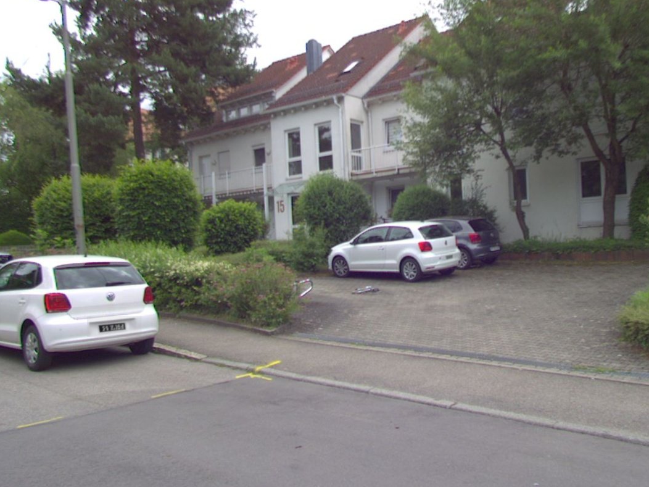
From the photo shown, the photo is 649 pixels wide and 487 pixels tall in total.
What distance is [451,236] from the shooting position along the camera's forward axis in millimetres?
15364

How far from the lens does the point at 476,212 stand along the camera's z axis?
55.0ft

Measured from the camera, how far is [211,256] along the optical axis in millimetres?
11586

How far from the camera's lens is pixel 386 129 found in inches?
1002

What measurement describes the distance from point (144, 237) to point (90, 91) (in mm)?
18054

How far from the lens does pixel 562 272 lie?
9.00 meters

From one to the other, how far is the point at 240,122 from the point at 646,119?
763 inches

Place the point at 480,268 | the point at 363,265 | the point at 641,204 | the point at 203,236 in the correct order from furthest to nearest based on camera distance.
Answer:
the point at 641,204, the point at 203,236, the point at 363,265, the point at 480,268

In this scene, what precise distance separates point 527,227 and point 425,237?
311cm

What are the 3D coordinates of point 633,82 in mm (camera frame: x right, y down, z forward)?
(9139, -4621, 17751)

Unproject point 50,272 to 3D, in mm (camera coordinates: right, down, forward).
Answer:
(-3434, 354, 7915)

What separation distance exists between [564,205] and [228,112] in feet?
63.1

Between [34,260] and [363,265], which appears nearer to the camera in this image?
[34,260]

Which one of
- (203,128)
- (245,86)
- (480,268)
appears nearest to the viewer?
(480,268)

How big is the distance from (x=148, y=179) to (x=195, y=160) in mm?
1450

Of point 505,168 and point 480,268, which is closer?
point 480,268

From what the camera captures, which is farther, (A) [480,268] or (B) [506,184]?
(B) [506,184]

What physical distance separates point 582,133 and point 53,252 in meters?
16.3

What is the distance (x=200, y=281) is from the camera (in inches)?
386

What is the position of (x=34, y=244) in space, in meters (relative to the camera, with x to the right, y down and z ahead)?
(-3.70, 0.02, 8.10)

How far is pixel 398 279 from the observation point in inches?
366

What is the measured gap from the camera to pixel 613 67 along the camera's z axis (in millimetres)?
16501

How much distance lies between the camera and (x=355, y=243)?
1521 cm
